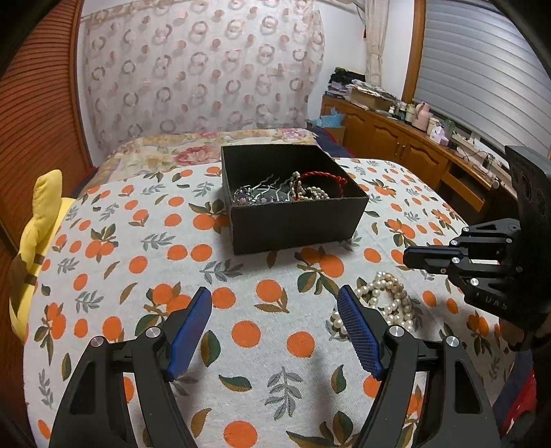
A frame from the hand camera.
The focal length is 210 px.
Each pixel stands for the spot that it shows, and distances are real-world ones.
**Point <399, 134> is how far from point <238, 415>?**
roughly 170.9 cm

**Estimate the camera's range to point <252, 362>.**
Its depth is about 12.7 cm.

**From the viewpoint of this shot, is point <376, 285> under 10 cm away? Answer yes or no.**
No.

